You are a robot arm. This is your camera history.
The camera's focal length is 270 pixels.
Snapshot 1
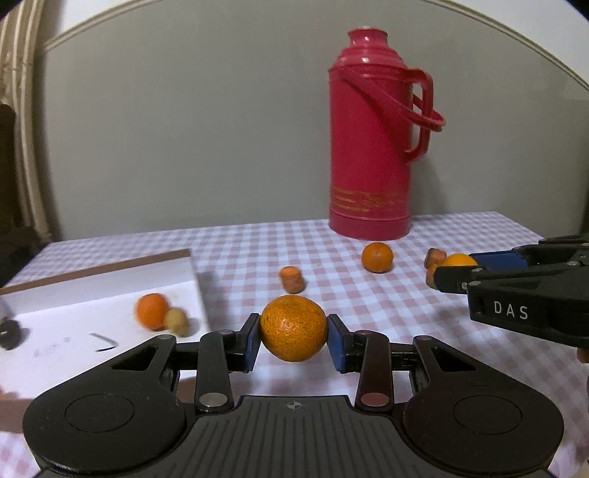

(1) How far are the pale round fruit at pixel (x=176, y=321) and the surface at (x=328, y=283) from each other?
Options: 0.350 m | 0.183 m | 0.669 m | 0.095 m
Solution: 0.183 m
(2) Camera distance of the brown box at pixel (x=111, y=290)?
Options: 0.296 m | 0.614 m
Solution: 0.296 m
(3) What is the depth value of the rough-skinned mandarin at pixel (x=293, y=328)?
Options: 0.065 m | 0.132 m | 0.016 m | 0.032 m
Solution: 0.132 m
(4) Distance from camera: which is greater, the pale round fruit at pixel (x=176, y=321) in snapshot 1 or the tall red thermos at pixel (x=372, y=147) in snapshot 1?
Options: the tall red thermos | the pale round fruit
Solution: the tall red thermos
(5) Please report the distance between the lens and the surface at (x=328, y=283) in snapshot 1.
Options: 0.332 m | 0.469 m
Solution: 0.332 m
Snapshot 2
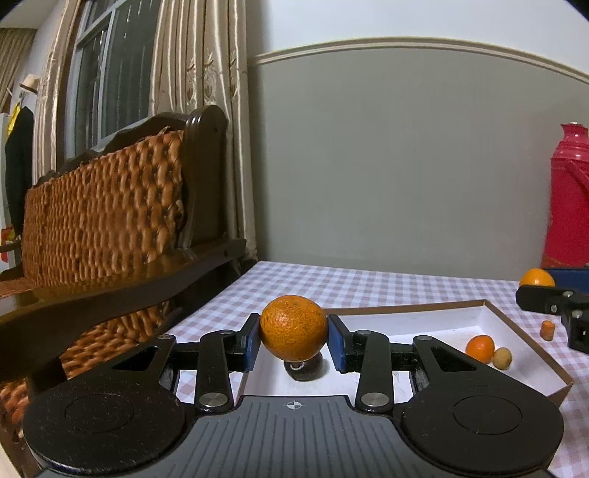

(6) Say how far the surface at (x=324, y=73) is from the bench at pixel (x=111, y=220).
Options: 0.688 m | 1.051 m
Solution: 0.688 m
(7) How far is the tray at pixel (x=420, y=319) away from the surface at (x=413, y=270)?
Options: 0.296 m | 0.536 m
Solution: 0.296 m
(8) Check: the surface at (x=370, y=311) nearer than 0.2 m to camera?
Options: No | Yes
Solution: No
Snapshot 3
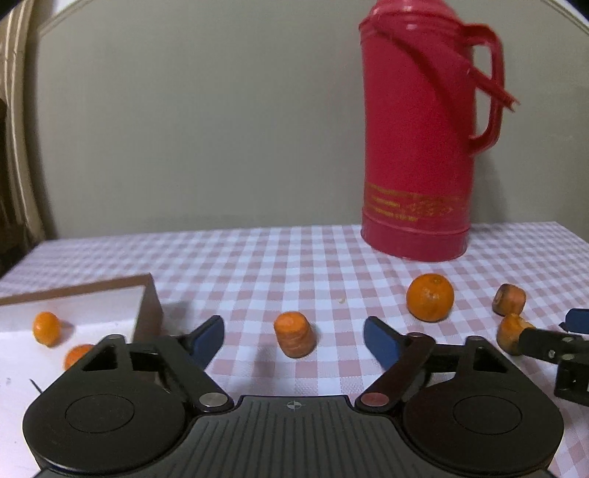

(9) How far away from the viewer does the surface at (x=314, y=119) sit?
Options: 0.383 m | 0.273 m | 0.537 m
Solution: 0.383 m
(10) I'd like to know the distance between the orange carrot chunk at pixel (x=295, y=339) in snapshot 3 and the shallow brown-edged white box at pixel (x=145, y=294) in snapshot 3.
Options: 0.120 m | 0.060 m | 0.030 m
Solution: 0.120 m
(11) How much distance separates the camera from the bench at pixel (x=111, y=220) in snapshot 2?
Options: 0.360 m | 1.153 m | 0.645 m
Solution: 0.645 m
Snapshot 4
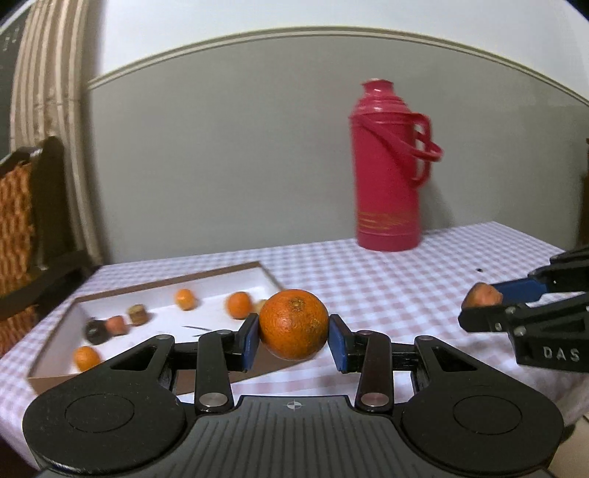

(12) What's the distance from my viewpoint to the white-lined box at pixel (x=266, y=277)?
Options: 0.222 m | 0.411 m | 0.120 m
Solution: 0.411 m
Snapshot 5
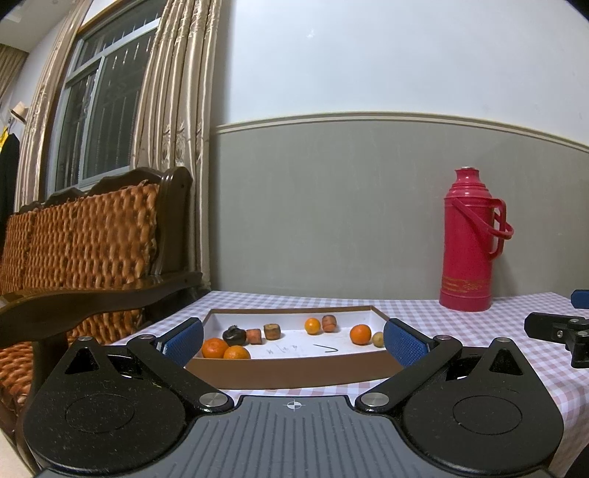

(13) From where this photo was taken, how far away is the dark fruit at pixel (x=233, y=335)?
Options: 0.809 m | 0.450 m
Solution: 0.450 m
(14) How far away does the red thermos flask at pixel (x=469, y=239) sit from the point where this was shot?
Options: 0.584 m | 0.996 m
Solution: 0.584 m
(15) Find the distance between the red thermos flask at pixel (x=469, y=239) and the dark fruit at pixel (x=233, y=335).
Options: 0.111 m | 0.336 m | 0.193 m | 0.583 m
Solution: 0.583 m
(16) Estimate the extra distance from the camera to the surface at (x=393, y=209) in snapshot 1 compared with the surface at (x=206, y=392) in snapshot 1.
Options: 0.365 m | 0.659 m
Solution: 0.365 m
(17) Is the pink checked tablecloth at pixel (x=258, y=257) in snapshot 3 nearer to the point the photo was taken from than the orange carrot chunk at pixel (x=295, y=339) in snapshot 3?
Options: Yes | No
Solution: No
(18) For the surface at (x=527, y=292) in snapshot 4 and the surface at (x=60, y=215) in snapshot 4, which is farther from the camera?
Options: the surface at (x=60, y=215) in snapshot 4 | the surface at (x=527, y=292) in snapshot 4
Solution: the surface at (x=60, y=215) in snapshot 4
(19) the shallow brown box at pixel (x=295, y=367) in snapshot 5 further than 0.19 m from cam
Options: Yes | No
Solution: Yes
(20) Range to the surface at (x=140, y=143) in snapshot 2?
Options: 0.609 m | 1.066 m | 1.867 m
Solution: 0.609 m
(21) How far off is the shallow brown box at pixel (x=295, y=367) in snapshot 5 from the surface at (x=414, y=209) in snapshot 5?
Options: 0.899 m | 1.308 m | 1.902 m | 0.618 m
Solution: 0.618 m
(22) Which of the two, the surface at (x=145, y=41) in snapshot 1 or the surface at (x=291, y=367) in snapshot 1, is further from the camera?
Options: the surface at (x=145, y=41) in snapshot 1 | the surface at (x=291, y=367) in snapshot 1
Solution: the surface at (x=145, y=41) in snapshot 1
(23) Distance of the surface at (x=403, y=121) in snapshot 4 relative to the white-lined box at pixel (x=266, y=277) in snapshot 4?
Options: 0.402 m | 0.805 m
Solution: 0.402 m
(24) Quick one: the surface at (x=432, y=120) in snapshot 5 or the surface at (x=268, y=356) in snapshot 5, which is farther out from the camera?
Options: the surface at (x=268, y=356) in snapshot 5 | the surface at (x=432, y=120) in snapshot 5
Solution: the surface at (x=432, y=120) in snapshot 5
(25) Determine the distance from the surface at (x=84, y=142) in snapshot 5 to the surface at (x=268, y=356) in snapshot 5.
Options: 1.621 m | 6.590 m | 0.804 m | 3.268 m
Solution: 1.621 m
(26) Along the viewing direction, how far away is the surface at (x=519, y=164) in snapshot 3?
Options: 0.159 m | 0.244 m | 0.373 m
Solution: 0.373 m
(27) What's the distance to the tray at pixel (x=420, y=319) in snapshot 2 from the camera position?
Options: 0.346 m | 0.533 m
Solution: 0.346 m
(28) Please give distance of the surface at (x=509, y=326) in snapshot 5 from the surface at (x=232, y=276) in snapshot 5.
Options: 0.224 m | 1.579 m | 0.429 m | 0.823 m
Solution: 0.823 m
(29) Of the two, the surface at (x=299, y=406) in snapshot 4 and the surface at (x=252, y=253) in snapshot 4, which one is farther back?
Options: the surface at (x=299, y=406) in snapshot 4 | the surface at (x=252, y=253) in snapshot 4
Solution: the surface at (x=252, y=253) in snapshot 4
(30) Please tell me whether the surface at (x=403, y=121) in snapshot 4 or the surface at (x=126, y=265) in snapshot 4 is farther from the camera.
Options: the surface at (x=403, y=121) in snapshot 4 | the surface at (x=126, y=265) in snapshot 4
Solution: the surface at (x=126, y=265) in snapshot 4
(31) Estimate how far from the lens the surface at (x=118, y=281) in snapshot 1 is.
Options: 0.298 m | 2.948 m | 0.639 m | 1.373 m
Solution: 0.298 m
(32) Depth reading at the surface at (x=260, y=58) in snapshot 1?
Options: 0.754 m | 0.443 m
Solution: 0.443 m
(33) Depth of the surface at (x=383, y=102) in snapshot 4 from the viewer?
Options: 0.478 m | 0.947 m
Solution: 0.478 m
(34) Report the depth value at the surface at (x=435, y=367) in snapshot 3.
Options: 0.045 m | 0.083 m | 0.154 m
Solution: 0.083 m
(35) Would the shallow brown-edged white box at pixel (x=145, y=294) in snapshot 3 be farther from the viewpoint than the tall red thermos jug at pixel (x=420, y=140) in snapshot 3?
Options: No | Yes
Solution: No
